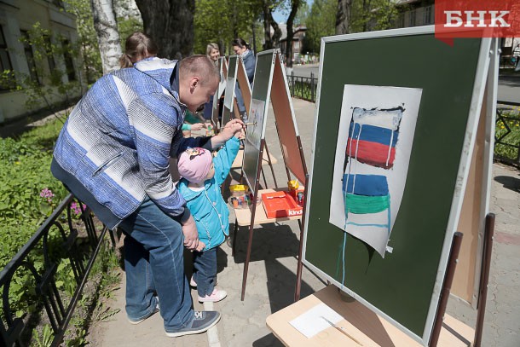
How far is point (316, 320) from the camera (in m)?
1.54
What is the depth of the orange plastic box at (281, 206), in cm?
289.8
